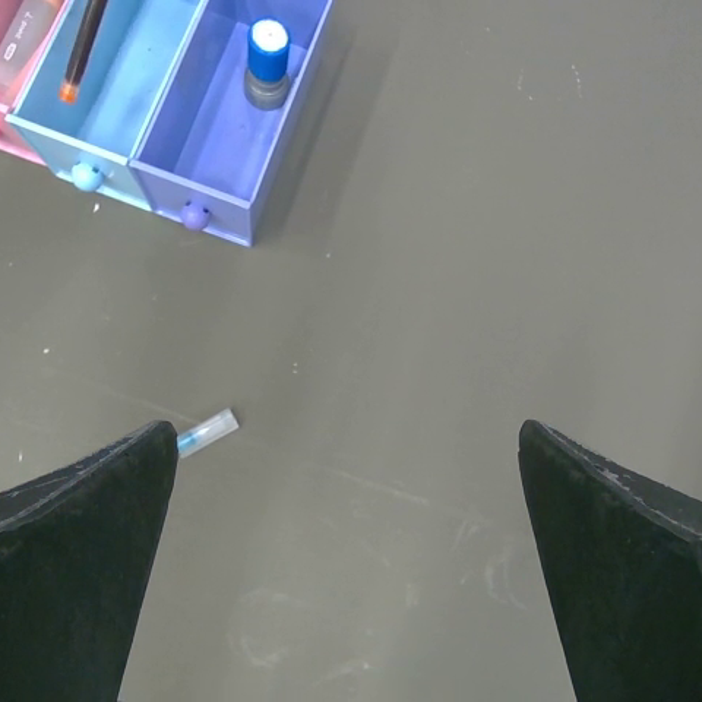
Sighting down the gripper, is the small blue-capped bottle within 32 mm of that line? Answer: No.
How far does the TCP still need to travel forward to reach the level of the purple-blue bin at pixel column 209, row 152, in millimetres? Reply in plain English. Answer: 301 mm ahead.
Give the lateral move that would center the gripper on the purple-blue bin. Answer in millimetres. Reply in plain English. Answer: Maybe 106 mm left.
What is the forward (approach-axis) distance from the jaw tips to the small blue-capped bottle, in millimetres? Reply in plain English. Answer: Still 313 mm.
